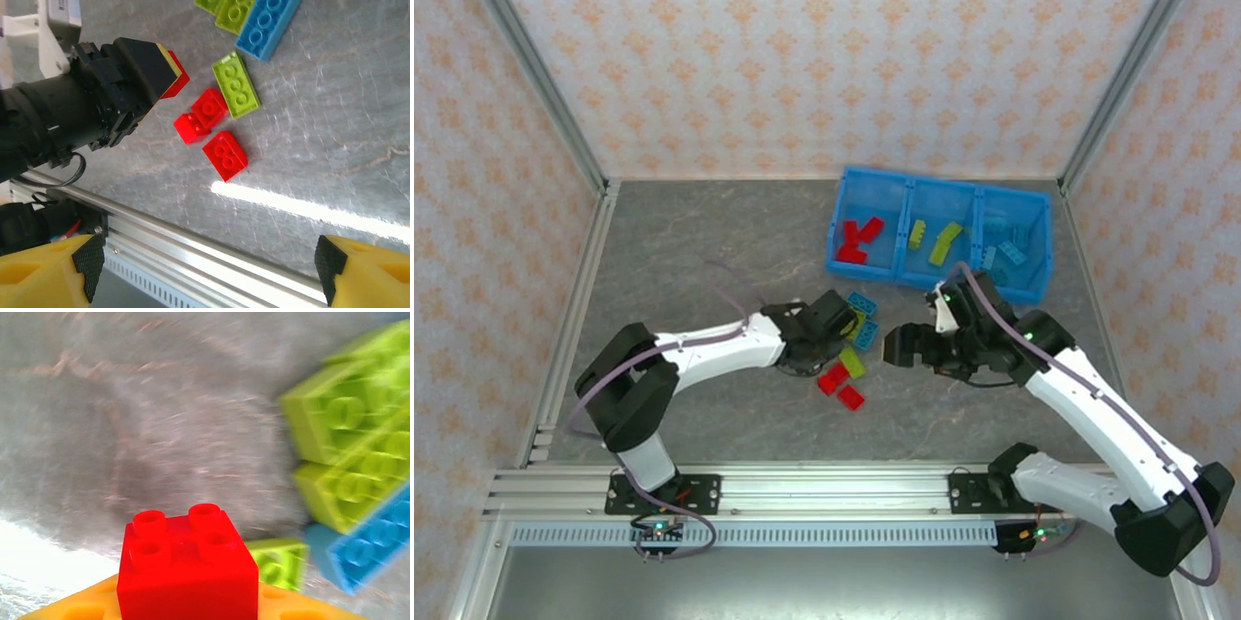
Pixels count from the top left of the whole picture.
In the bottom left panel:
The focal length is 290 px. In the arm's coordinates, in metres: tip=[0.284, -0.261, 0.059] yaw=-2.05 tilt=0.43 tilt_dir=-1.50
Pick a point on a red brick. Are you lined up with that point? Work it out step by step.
Red brick: pixel (187, 596)
Spot straight below the gripper: (161, 544)
Error right in the image ≈ -0.012 m (measured parallel to the ground, though from here the point appears right of the landing spot)
Error up in the image ≈ 0.021 m (measured parallel to the ground, though from here the point appears below the landing spot)
Image right, in the arm's axes = (cos(yaw), sin(yaw)) = (cos(-2.05), sin(-2.05)) = (-0.461, -0.887)
Image up, in the arm's axes = (-sin(yaw), cos(yaw)) = (0.887, -0.461)
Move = error right × image right + error up × image up = -0.012 × (-0.461, -0.887) + 0.021 × (0.887, -0.461) = (0.024, 0.001) m
Target = tip + move = (0.284, -0.261) + (0.024, 0.001) = (0.308, -0.260) m
Distance to move = √(0.024² + 0.001²) = 0.024 m
Lined up (within 0.02 m)? 0.024 ≥ 0.02, so no
